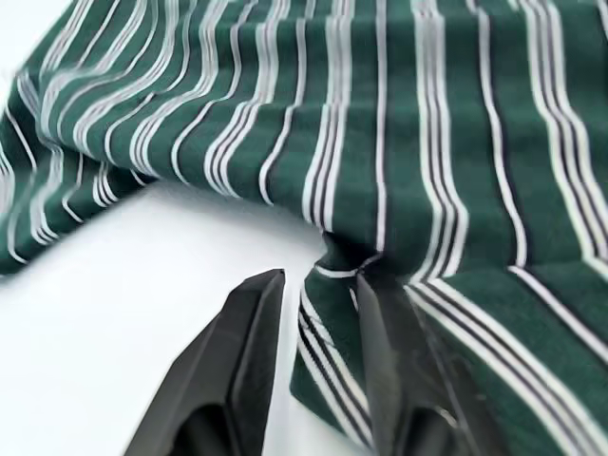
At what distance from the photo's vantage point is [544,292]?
0.08 m

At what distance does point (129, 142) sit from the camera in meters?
0.13

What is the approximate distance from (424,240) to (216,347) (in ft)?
0.22

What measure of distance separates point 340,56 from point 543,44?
6.9cm

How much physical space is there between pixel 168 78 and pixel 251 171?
9.1 centimetres

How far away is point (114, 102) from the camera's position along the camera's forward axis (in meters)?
0.15

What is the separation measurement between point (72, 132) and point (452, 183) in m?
0.18

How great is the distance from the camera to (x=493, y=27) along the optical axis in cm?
9.6

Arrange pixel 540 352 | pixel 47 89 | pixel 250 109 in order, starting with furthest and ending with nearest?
1. pixel 47 89
2. pixel 250 109
3. pixel 540 352

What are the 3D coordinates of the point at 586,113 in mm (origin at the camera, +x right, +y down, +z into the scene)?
(89, -43, 91)

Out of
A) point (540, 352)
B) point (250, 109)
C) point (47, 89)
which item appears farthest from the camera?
point (47, 89)

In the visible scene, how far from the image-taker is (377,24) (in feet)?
0.36

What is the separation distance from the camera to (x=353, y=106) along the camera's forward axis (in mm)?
111

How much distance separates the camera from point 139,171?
0.14m

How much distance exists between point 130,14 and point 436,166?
0.20 meters

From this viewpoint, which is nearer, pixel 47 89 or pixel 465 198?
pixel 465 198

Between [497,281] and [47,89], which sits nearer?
[497,281]

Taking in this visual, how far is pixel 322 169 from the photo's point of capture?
101mm

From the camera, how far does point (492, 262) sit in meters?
0.09

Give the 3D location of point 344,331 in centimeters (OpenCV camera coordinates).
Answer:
(1.1, 2.7, 9.0)

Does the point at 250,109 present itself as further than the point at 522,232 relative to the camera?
Yes

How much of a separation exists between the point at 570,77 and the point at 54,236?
0.812 ft

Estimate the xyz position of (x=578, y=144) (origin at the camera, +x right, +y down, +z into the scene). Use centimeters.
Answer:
(8.4, -3.2, 8.9)
